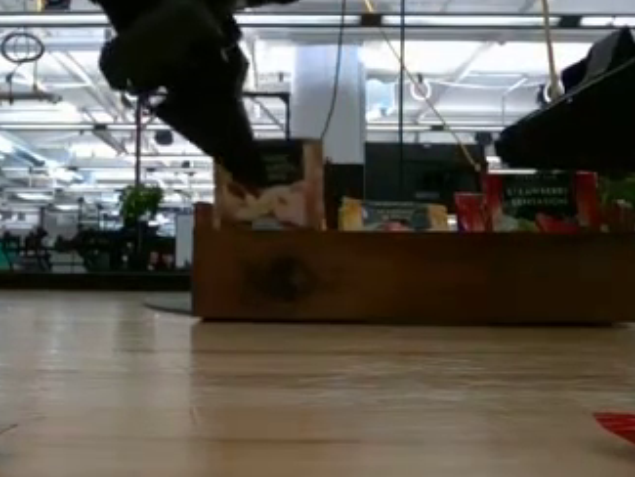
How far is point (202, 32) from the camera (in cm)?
27.9
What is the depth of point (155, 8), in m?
0.279
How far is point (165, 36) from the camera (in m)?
0.280
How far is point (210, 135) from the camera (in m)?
0.361
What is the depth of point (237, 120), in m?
0.360
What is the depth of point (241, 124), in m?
0.360
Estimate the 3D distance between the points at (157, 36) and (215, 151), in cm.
9.8
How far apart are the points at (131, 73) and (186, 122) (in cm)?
7.7
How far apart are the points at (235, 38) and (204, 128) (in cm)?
9.4
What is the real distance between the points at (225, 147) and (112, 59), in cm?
9.9
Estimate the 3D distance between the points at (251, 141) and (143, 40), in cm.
10.2
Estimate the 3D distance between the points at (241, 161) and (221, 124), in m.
0.024
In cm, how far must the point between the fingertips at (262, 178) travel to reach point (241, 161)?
1.8
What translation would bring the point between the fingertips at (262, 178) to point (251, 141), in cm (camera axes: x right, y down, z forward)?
-0.7, -2.1, -1.3
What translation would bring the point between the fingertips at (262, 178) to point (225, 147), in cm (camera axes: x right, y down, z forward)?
-2.1, -1.8, -1.3
